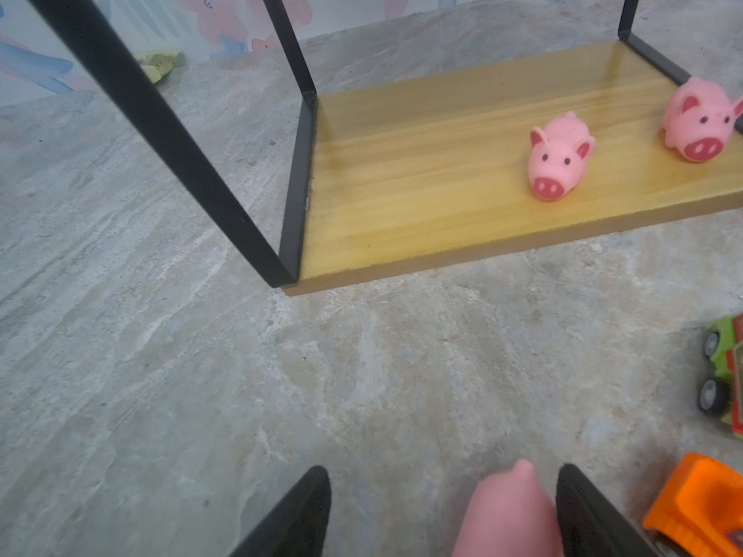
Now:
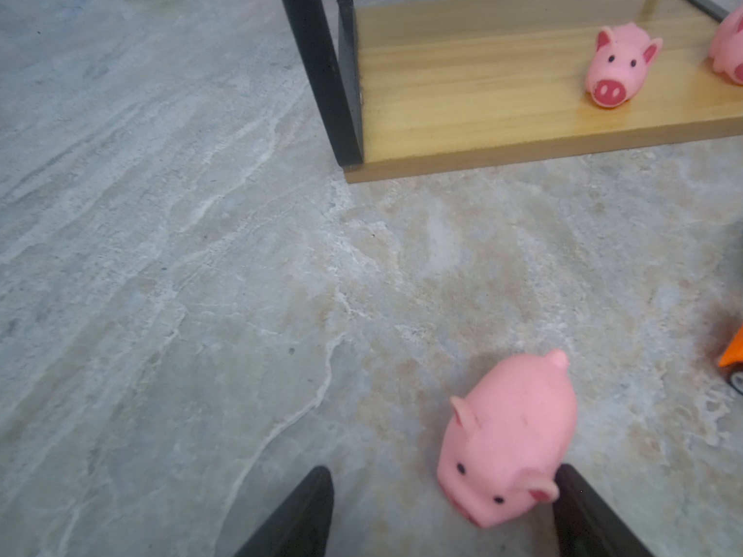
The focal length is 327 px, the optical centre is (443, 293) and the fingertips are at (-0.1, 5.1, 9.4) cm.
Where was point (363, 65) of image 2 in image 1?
[316, 163]
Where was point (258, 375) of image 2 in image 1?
[170, 534]
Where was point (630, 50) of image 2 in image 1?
[563, 148]
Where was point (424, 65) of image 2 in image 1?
[375, 159]
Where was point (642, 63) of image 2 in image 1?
[578, 159]
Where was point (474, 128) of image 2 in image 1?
[413, 232]
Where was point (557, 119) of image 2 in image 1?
[497, 216]
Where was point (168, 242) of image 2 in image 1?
[112, 373]
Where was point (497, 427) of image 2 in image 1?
out of view
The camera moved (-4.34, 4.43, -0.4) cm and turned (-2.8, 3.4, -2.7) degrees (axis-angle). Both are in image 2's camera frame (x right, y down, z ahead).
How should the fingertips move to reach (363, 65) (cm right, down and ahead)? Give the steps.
In image 1: (316, 163)
Lens distortion: small, but non-square pixels can throw off triangulation
Estimated depth ≈ 22.2 cm
Right of the camera ≈ -5.5 cm
Down from the camera ≈ -14.5 cm
Offset = (right, down, depth) − fingertips = (-5.5, -14.5, 22.2) − (-0.1, 5.1, 9.4) = (-5.4, -19.6, 12.8) cm
Between the fingers? no
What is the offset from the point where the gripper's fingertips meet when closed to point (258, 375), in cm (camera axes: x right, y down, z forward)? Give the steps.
In image 1: (170, 534)
Lens distortion: small
Without the rotation = (170, 534) rotated by (2.8, -3.4, 2.7) degrees = (134, 509)
Shift in y = 509 − 375 = 134 px
Pixels from centre = 509 − 293 = 216 px
Depth = (focal length × move down − pixels from centre × move ahead) ÷ shift = (327 × 4.43 − 216 × (-0.4)) ÷ 134 = (1448.61 − (-86.4)) ÷ 134 = 1535.01 ÷ 134 = 11.5 cm
Right of the camera ≈ -6.5 cm
Down from the camera ≈ 2.7 cm
Offset = (right, down, depth) − fingertips = (-6.5, 2.7, 11.5) − (-0.1, 5.1, 9.4) = (-6.4, -2.4, 2.1) cm
Between the fingers? no
